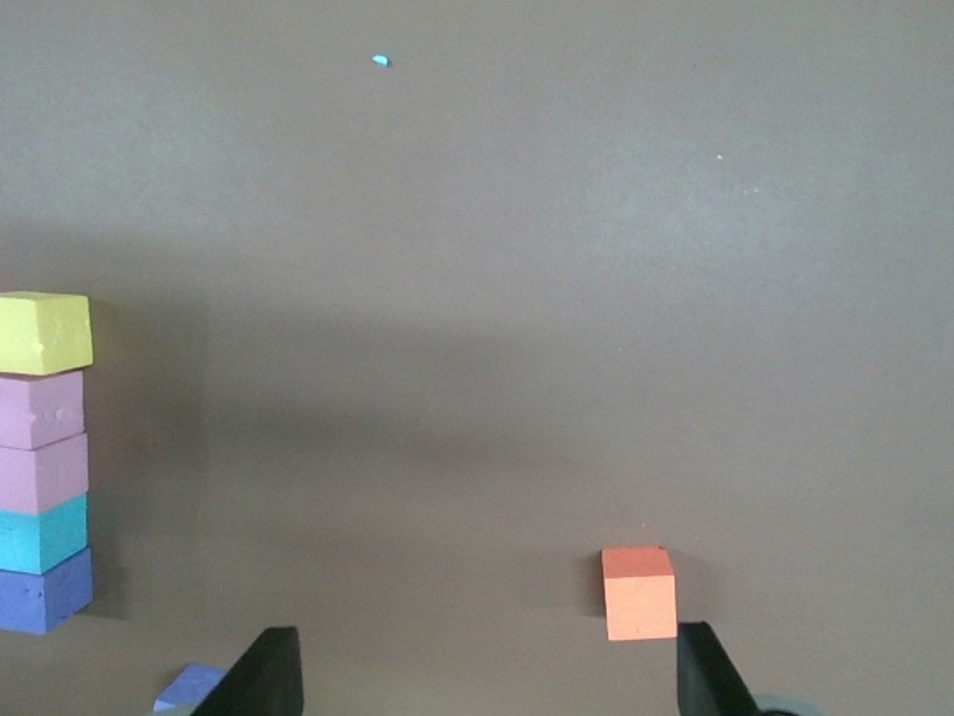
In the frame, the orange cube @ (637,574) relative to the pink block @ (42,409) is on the right.
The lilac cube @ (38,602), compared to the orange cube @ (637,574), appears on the left side in the image.
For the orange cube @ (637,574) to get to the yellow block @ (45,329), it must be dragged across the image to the left.
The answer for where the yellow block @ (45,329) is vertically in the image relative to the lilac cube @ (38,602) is up.
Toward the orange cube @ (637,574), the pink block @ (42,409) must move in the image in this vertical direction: down.
